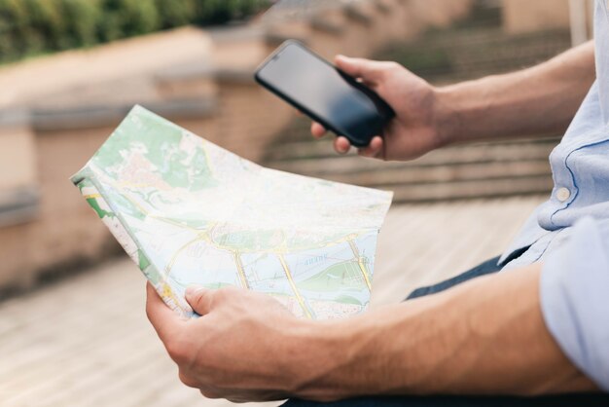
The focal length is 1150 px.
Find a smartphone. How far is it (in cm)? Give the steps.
Position in the image: (324, 92)
Opposite edges: (267, 58), (382, 129)
Apparent size = sqrt((382 - 267)^2 + (129 - 58)^2) = 135 px
Real size: about 13.0 cm
Distance = focal length * real size / apparent size = 1150 * 13.0 / 135 = 110.7 cm
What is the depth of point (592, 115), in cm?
82.6
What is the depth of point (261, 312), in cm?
73.2
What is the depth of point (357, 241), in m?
0.813
